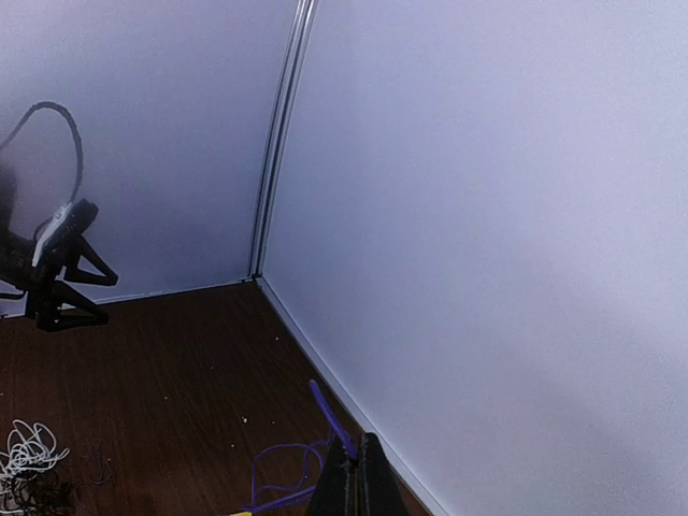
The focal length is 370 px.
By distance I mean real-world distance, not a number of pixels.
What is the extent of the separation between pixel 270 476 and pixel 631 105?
654 millimetres

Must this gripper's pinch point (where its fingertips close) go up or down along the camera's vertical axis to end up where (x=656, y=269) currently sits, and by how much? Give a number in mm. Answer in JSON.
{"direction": "up", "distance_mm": 42}

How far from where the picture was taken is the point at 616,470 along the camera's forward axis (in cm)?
28.0

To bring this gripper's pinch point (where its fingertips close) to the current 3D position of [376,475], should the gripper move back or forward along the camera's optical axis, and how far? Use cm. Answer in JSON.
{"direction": "back", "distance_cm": 2.3}

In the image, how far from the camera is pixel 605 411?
0.979 ft

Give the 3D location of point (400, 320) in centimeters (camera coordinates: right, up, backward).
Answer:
(7.7, -9.9, -54.3)

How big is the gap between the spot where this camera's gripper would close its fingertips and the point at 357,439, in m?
0.554

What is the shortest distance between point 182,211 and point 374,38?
1.722 feet

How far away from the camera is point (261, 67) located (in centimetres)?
66.0

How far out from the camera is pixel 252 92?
682 millimetres

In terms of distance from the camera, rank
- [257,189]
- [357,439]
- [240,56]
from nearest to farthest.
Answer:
[357,439], [240,56], [257,189]

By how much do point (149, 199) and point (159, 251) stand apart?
0.426ft

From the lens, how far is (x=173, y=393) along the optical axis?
0.547 m

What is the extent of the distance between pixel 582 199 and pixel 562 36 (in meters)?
0.178

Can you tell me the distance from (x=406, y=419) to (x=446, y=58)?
54.1cm

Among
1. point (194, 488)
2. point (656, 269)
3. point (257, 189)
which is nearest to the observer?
point (656, 269)

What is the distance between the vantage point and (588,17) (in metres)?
0.263

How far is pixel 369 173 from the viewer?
0.563 m

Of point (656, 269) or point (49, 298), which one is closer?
point (656, 269)

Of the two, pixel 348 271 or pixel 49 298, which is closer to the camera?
pixel 49 298

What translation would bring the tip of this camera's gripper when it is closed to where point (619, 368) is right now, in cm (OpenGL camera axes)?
(27.3, -6.0, -19.6)

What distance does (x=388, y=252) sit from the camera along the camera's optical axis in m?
0.549

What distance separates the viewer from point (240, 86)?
25.94 inches

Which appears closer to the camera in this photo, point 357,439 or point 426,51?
point 426,51

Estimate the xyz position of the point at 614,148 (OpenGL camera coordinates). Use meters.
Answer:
(0.256, 0.103, -0.277)

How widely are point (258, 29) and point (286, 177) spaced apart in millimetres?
324

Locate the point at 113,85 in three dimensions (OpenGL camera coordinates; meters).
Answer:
(-0.423, 0.305, -0.510)
